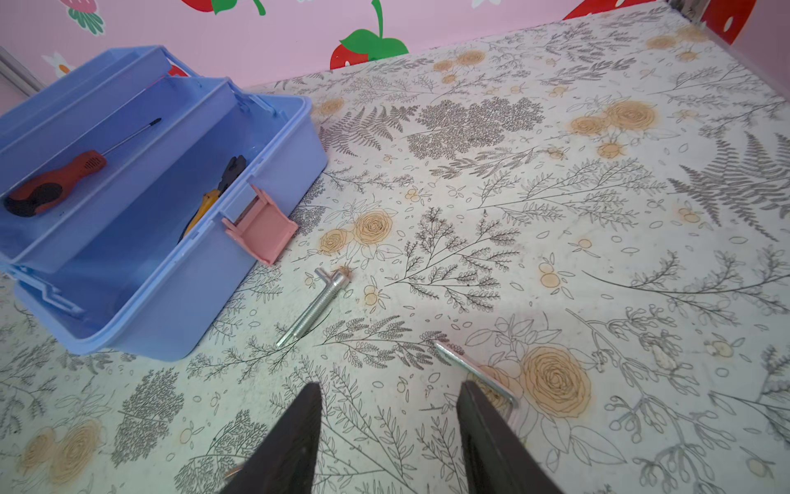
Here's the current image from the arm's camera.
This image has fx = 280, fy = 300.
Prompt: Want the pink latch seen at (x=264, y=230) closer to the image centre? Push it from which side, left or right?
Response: Left

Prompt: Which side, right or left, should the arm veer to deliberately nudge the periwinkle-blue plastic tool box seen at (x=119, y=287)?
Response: Left

